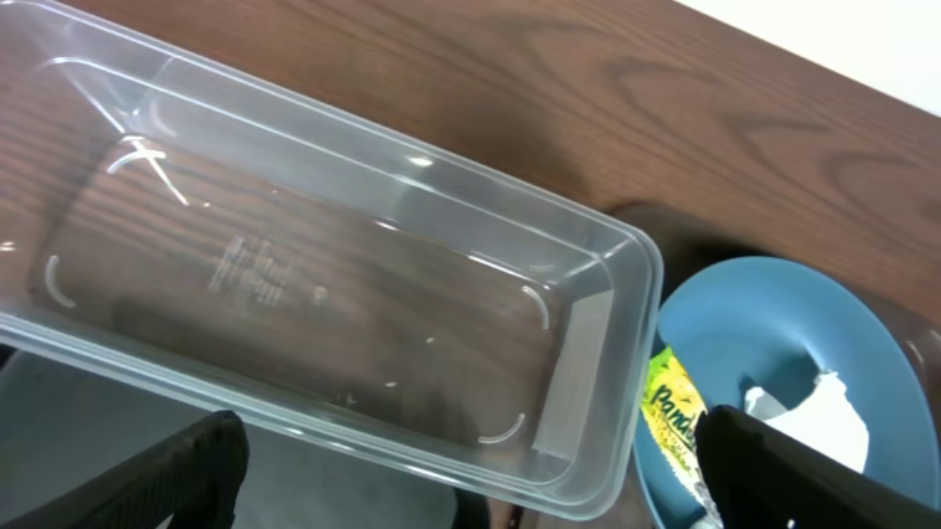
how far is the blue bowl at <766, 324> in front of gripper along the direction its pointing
It's 8.1 inches.
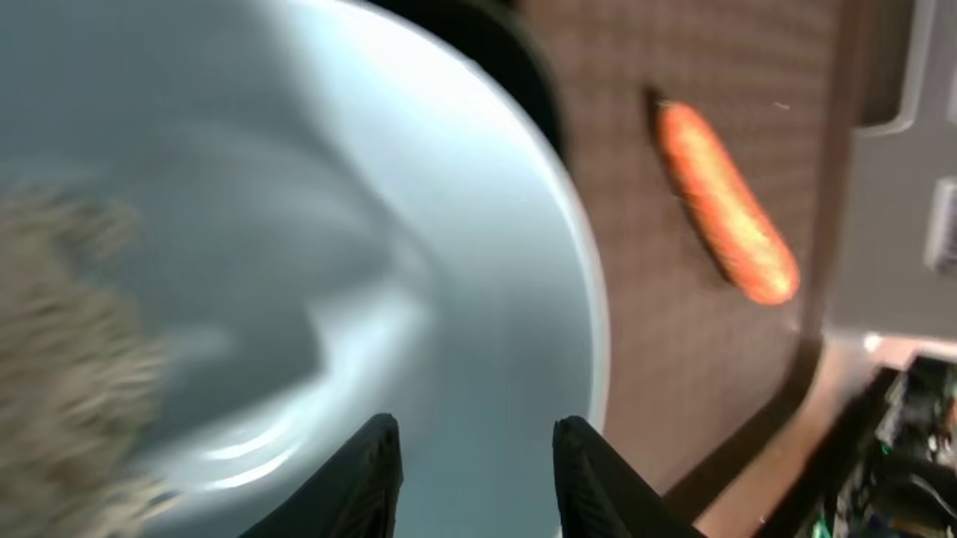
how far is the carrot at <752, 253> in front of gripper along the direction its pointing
It's 4.9 inches.
